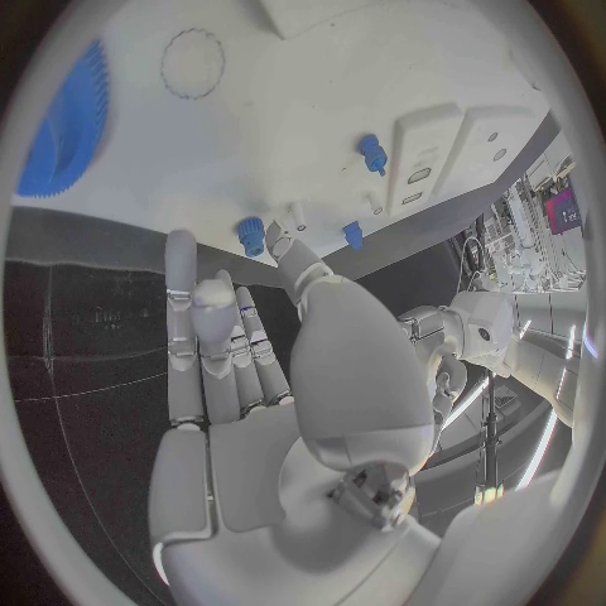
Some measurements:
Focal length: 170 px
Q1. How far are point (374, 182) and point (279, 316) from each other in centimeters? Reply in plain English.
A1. My estimate is 79.2cm.

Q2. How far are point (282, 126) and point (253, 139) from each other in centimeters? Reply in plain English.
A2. My estimate is 1.5cm.

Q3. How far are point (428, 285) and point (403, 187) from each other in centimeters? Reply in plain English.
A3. My estimate is 70.1cm.

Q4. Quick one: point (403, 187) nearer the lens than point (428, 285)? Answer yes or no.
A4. Yes.

